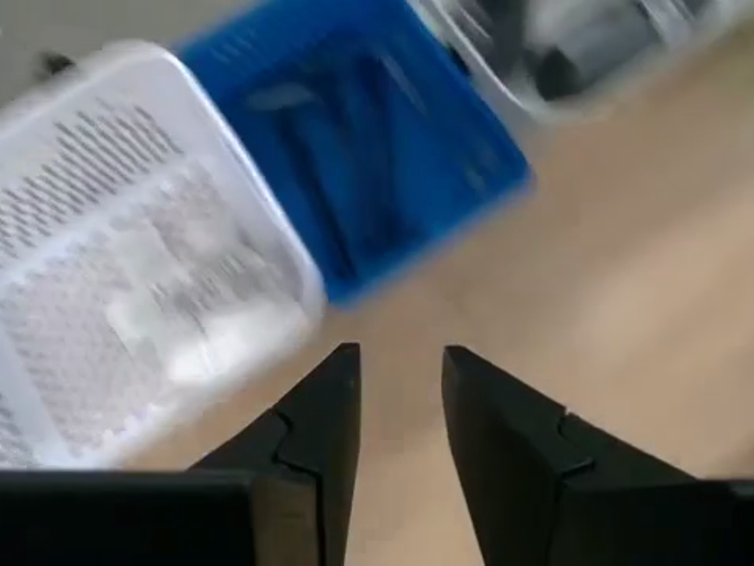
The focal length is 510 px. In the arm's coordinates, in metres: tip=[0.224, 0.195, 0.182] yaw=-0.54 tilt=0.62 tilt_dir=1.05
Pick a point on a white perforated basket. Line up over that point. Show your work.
White perforated basket: pixel (2, 379)
Going straight down, the gripper lands at: (381, 409)
Offset right in the picture ≈ -0.209 m
Offset up in the picture ≈ 0.016 m
Picture right, in the arm's axes = (cos(yaw), sin(yaw)) = (cos(-0.54), sin(-0.54)) = (0.858, -0.514)
Picture up, in the arm's axes = (-sin(yaw), cos(yaw)) = (0.514, 0.858)
Move = offset right · picture right + offset up · picture up = -0.209 · (0.858, -0.514) + 0.016 · (0.514, 0.858) = (-0.171, 0.121) m
New position = tip + move = (0.224, 0.195) + (-0.171, 0.121) = (0.053, 0.316) m
Distance to move = √((-0.171)² + 0.121²) = 0.209 m
Lined up already (within 0.02 m)? 0.209 ≥ 0.02, so no
